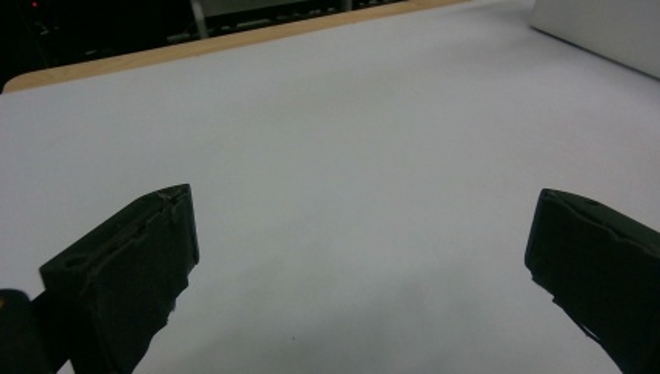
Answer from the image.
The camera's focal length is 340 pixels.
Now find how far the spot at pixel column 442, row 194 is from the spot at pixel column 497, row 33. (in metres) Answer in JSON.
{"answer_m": 0.299}
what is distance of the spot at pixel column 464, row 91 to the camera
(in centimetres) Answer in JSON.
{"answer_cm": 31.2}
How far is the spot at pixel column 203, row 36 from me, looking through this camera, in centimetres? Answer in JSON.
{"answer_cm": 154.9}
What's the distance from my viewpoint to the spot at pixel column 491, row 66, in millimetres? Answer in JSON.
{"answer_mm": 347}
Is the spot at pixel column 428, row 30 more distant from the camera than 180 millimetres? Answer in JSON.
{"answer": true}
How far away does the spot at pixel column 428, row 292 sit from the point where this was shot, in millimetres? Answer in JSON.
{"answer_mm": 171}
